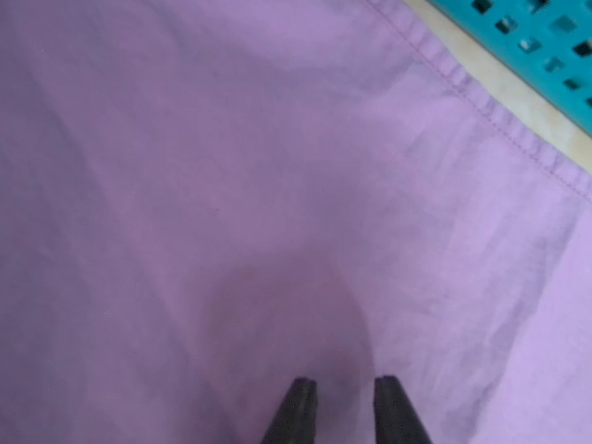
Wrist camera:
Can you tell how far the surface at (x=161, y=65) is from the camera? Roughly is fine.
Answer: I'd estimate 10cm.
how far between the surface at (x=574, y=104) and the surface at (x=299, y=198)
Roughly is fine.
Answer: Best guess: 11cm.
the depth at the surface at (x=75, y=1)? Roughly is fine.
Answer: Maybe 10cm.
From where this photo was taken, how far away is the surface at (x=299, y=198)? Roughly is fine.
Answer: Its depth is about 10cm.
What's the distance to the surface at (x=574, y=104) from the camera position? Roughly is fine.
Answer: Around 11cm.
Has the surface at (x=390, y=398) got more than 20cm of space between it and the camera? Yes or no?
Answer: No.
